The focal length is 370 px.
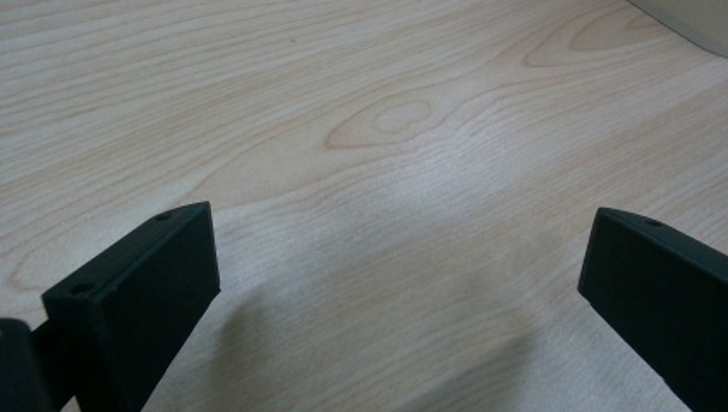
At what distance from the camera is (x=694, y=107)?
6.11 inches

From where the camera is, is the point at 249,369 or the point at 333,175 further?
the point at 333,175

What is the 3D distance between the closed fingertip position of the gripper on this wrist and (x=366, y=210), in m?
0.014

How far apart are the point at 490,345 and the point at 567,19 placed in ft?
0.545

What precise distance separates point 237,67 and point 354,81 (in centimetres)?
4.8

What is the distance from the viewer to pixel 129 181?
12.1cm

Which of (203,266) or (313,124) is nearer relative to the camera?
(203,266)

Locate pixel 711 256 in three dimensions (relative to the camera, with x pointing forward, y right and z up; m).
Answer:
(0.064, 0.061, -0.009)

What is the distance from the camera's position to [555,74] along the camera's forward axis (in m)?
0.160

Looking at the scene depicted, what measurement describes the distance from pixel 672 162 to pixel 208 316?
17.0cm

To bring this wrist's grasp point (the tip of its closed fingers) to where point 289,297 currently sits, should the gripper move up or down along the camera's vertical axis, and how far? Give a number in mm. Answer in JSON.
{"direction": "down", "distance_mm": 20}

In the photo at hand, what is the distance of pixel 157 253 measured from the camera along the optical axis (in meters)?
0.064

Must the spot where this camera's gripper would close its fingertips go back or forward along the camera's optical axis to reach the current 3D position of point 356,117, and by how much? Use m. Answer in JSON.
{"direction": "forward", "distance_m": 0.028}

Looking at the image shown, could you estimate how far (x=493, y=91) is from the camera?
5.99 inches

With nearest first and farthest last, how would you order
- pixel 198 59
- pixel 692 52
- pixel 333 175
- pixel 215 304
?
pixel 215 304 < pixel 333 175 < pixel 198 59 < pixel 692 52

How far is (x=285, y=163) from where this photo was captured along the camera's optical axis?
0.421 ft

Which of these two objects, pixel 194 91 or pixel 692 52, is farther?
pixel 692 52

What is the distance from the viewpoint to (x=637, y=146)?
5.59 inches

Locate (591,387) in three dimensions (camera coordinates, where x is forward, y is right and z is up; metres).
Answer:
(0.098, 0.061, -0.048)

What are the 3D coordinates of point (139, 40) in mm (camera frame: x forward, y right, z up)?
(156, -94, 70)

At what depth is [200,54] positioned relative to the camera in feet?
0.503

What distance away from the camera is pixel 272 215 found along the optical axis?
11.8 centimetres

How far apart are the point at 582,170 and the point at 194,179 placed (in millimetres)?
136

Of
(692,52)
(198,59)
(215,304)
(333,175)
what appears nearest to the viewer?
(215,304)

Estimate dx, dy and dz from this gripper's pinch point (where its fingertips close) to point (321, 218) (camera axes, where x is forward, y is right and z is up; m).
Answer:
(0.006, -0.024, 0.002)

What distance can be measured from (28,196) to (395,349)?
0.402 feet

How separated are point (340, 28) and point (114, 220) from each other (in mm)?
120
